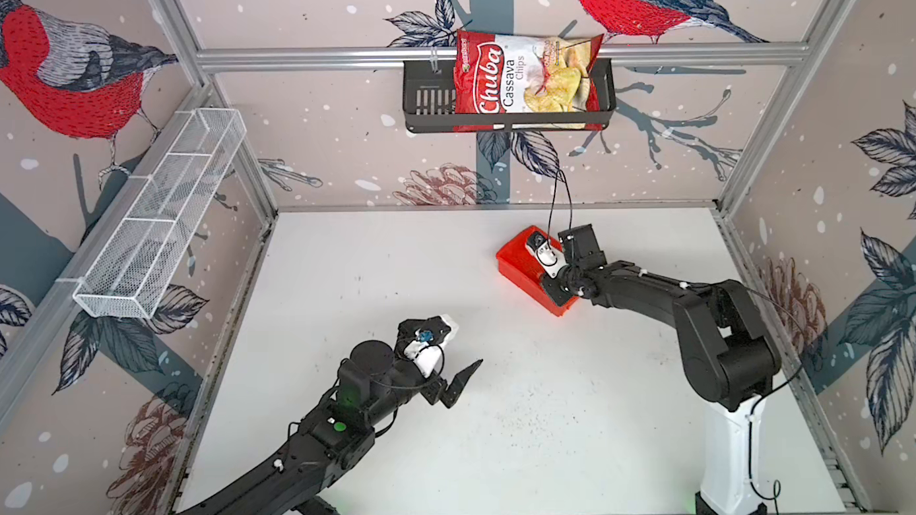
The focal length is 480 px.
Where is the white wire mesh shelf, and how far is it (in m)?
(129, 277), 0.707 m
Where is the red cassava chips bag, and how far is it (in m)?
(497, 72), 0.889 m
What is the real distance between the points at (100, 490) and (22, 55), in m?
0.628
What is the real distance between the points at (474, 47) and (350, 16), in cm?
25.0
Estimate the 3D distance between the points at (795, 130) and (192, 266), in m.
1.286
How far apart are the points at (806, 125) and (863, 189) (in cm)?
25.5
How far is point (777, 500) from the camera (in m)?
0.758
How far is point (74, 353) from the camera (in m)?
0.682
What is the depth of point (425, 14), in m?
0.914
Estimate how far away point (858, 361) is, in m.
0.852
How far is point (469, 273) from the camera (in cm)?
110.0
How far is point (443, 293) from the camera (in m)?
1.072
